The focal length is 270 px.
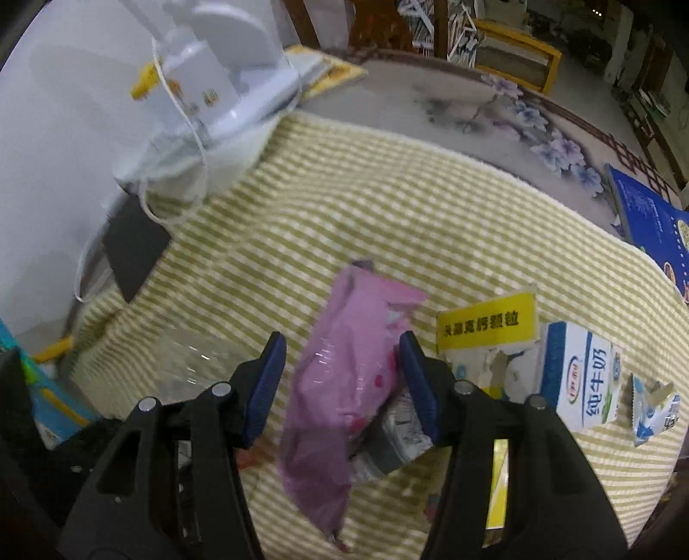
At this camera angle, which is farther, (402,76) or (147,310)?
(402,76)

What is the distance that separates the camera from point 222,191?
0.692ft

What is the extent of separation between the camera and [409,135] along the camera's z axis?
233 mm

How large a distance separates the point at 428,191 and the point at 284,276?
13.1cm

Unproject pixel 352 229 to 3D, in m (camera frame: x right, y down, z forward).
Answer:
(0.007, -0.030, 0.195)

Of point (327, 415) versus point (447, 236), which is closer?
point (327, 415)

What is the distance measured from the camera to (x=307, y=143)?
23.8 centimetres

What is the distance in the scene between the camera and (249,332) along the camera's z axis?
17.7 cm

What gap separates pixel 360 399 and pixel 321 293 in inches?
3.58

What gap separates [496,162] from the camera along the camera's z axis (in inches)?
8.23

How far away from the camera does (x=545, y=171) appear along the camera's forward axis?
199 mm

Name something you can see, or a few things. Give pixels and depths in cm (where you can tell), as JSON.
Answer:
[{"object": "milk carton", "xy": [581, 379]}, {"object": "pink plastic bag", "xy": [345, 379], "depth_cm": 10.3}]

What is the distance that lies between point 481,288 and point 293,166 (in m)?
0.188

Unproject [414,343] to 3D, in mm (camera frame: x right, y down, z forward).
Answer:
(31, 31, 107)

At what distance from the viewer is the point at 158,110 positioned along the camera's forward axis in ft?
0.758

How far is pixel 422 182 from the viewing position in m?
0.204

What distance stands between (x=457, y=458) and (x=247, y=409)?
2.44 inches

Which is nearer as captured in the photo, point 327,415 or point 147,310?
point 327,415
